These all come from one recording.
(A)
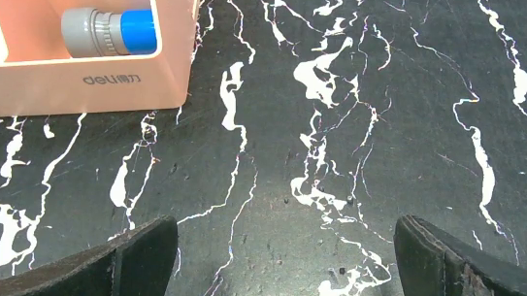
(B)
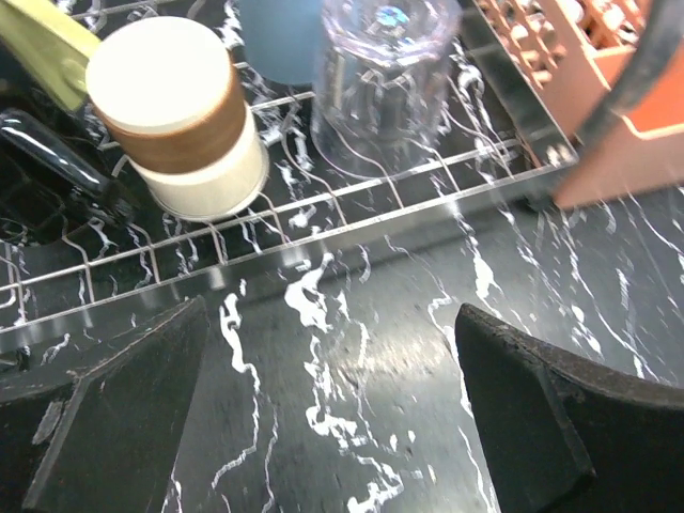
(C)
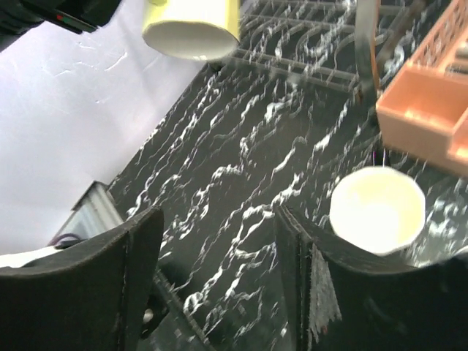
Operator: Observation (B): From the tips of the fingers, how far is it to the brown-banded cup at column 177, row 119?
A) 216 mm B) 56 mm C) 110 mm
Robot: C
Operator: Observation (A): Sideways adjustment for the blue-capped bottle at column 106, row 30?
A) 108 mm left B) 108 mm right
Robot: A
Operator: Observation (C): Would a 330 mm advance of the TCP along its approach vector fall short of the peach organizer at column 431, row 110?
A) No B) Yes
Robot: A
